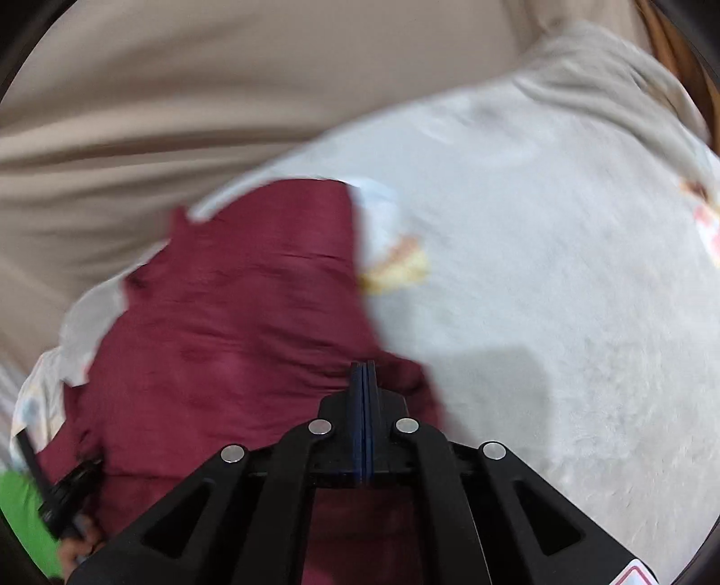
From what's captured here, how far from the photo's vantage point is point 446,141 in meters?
0.285

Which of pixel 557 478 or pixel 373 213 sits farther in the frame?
pixel 373 213

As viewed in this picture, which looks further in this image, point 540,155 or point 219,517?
point 540,155

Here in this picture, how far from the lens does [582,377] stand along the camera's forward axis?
12.6cm

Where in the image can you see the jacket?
(234, 324)

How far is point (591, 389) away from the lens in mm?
119

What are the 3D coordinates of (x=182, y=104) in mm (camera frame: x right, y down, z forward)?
(-239, -262, 241)

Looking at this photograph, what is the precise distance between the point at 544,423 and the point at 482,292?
3.96 inches

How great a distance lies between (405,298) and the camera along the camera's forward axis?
0.208m

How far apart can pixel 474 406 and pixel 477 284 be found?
0.287 ft

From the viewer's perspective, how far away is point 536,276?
173mm

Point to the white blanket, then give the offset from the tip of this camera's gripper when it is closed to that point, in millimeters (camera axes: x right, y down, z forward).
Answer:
(563, 293), offset (140, -42, 28)

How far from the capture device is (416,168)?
0.277 meters

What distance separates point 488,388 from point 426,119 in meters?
0.357

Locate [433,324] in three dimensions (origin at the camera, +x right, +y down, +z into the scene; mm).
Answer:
(50, 16, 189)

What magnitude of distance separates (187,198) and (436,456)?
1.593 ft

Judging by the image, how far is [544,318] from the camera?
0.513 feet

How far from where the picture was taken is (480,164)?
9.72 inches

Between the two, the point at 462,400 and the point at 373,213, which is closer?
the point at 462,400
